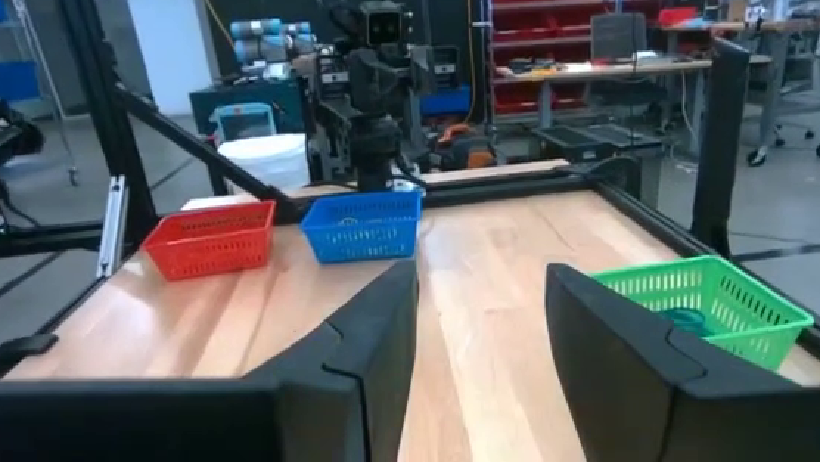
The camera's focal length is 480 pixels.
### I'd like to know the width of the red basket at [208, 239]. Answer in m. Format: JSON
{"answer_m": 0.153}

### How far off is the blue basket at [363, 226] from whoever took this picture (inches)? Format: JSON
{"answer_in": 23.4}

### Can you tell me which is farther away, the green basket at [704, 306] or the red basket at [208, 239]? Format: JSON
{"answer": "red basket"}

